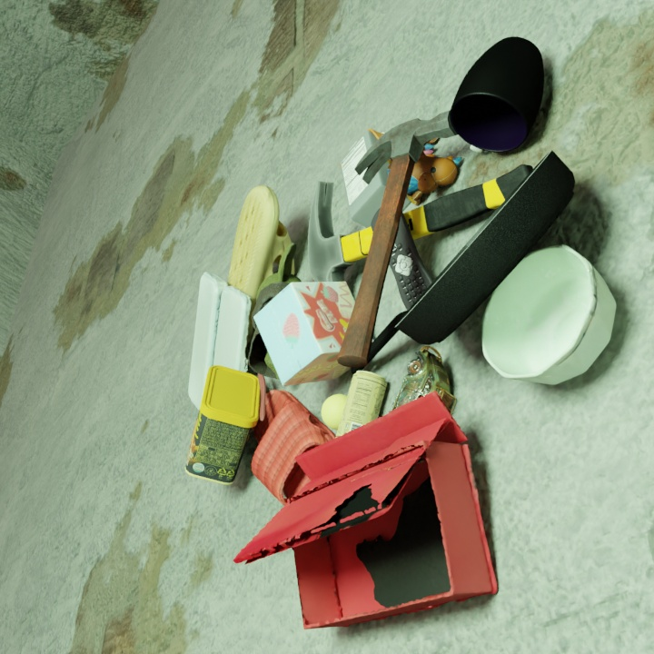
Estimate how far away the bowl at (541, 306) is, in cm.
68.8
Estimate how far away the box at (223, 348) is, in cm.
122.0
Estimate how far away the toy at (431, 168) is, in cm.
97.4
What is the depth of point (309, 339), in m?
0.915
